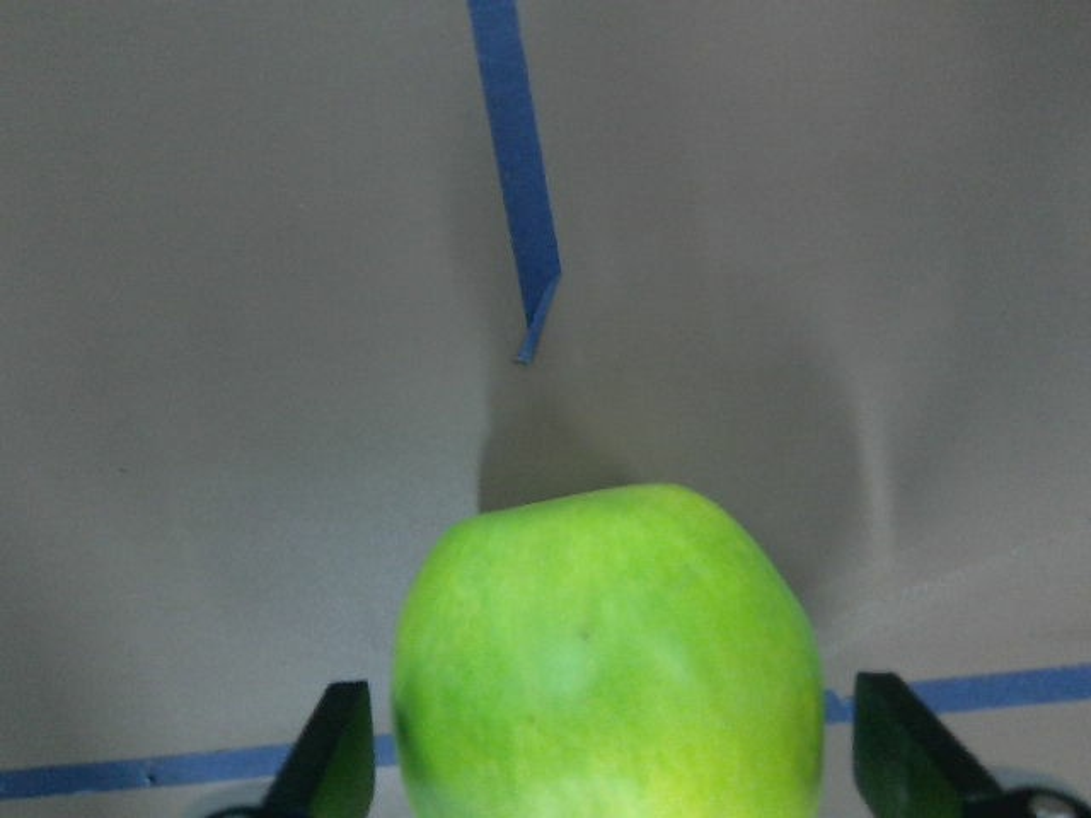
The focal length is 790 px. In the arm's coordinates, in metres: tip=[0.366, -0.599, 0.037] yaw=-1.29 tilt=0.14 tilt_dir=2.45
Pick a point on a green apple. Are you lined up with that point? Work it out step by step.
Green apple: at (607, 656)
Spot straight below the gripper: (607, 694)
Offset right in the image ≈ 0.002 m
Offset up in the image ≈ 0.021 m
Image right, in the arm's axes = (cos(yaw), sin(yaw)) = (cos(-1.29), sin(-1.29)) = (0.277, -0.961)
Image up, in the arm's axes = (-sin(yaw), cos(yaw)) = (0.961, 0.277)
Move = offset right * image right + offset up * image up = 0.002 * (0.277, -0.961) + 0.021 * (0.961, 0.277) = (0.021, 0.004) m
New position = tip + move = (0.366, -0.599) + (0.021, 0.004) = (0.387, -0.595) m
Distance to move = sqrt(0.021^2 + 0.004^2) = 0.021 m
Lined up (within 0.02 m)? 0.021 >= 0.02, so no
